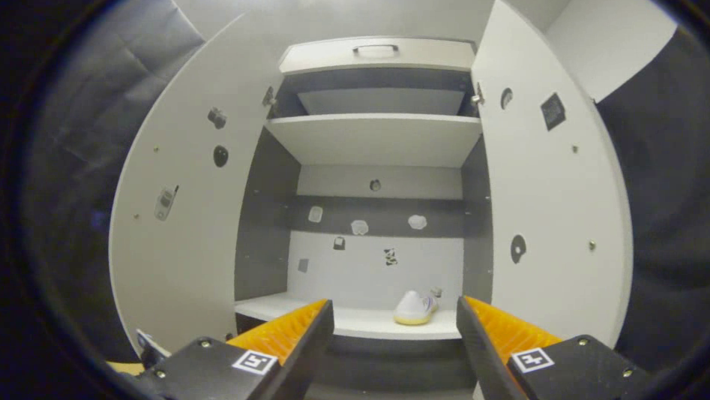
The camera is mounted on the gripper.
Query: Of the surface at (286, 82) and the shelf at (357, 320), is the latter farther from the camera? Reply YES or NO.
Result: NO
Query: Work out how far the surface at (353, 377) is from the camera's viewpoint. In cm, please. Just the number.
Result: 40.0
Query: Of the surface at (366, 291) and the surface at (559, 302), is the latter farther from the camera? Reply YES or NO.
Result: NO
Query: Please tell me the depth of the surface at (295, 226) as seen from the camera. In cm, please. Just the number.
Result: 71.3
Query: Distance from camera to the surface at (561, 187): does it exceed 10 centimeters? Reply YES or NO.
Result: YES
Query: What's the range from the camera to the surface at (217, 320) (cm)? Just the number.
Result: 32.5
